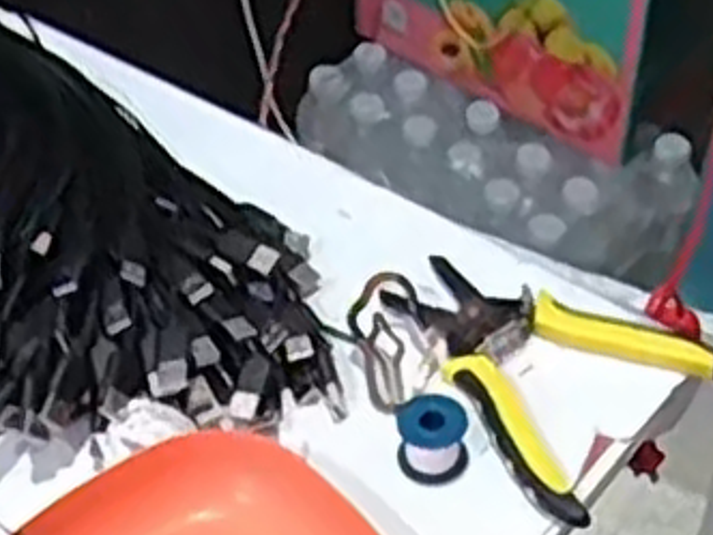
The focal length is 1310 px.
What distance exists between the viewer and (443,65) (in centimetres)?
123.8

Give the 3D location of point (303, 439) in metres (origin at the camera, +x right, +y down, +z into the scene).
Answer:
(-0.023, 0.075, 0.574)

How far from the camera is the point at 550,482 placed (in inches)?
21.33

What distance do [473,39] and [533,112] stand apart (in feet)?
0.281

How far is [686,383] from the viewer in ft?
1.938

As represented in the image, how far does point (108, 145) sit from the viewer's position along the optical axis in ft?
2.173

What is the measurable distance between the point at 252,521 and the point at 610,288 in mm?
578

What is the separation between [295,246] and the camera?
2.152 ft

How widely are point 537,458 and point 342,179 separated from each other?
0.213 meters

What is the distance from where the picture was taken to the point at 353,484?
1.828ft

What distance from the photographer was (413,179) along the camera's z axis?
3.912 ft

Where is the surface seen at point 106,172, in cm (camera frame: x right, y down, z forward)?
(-12.1, -4.6, 64.3)

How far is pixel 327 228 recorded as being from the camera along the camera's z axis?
0.684 m

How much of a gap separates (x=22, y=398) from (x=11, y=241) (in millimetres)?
89

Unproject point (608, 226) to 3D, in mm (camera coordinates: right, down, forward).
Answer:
(219, -35, 1127)

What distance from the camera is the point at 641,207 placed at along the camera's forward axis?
115.6 centimetres

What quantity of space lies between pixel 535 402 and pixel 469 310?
60 mm
